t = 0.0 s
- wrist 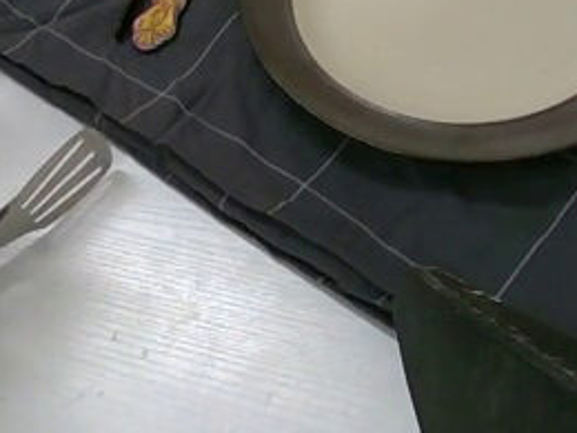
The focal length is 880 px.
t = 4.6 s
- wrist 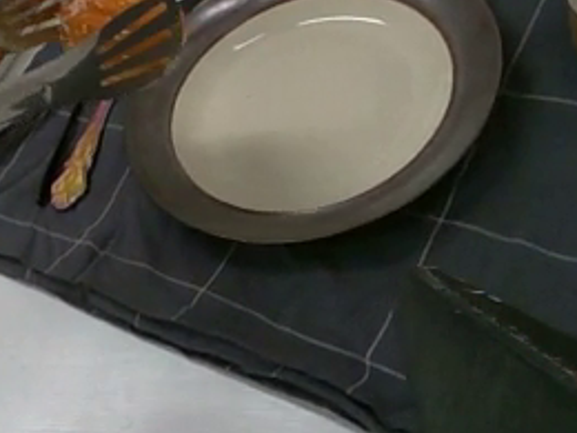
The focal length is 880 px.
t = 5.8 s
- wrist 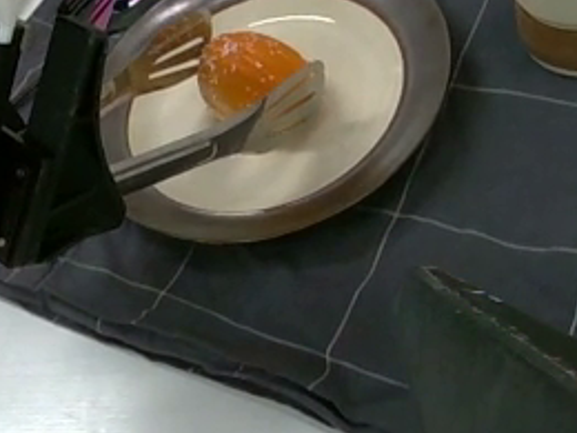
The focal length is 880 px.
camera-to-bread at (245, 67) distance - 480 mm
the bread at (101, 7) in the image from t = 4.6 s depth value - 384 mm
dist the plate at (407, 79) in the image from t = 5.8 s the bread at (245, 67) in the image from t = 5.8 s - 87 mm
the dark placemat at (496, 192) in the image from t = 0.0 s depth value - 411 mm
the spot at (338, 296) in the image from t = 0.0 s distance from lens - 406 mm
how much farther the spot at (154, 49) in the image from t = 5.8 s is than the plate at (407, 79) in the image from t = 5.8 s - 73 mm
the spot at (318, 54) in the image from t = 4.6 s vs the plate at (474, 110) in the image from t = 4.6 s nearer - The plate at (474, 110) in the image from t = 4.6 s
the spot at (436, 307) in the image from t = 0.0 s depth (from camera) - 138 mm
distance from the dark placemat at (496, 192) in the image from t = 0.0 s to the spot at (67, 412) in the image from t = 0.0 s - 216 mm
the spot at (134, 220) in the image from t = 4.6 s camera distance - 515 mm
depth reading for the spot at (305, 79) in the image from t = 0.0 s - 428 mm
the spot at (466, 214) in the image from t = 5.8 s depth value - 452 mm
